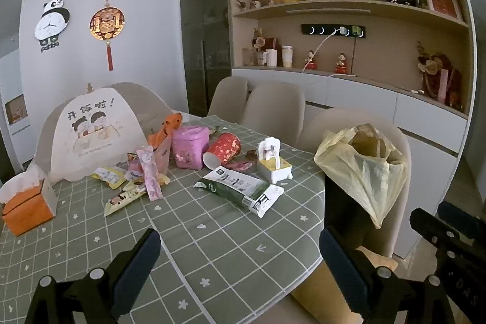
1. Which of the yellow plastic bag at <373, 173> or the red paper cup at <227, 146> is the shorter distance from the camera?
The yellow plastic bag.
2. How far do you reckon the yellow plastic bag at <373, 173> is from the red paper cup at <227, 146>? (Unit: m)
0.341 metres.
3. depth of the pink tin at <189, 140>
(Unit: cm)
45.1 centimetres.
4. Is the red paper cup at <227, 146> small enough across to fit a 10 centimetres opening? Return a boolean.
True
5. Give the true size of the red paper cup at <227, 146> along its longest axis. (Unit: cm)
10.2 centimetres.
